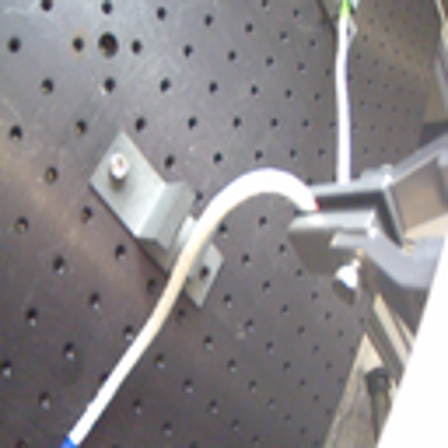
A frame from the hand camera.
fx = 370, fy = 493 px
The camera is 19.1 centimeters above the table.
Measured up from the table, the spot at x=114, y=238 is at 0.0 centimeters.
